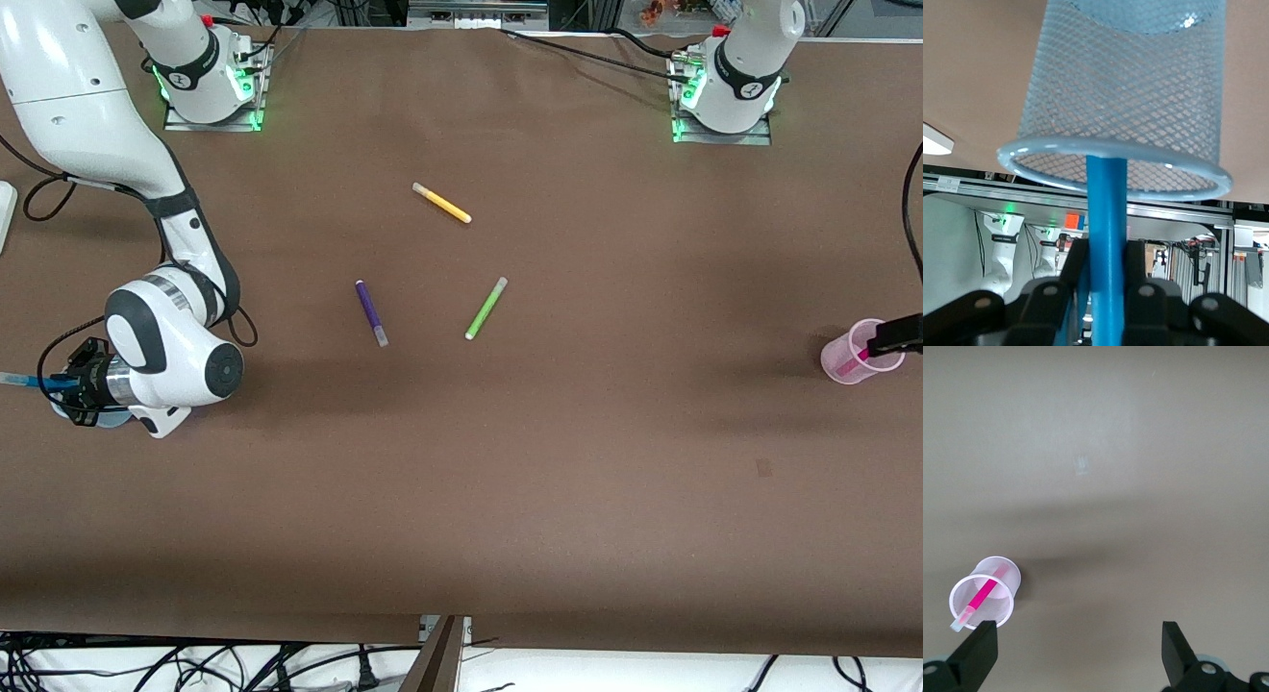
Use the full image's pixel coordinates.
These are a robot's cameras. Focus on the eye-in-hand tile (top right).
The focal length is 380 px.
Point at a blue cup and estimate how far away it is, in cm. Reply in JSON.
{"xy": [1131, 51], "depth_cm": 12.1}
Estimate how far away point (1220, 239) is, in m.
1.331
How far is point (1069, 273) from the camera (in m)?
0.130
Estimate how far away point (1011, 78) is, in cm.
29.8
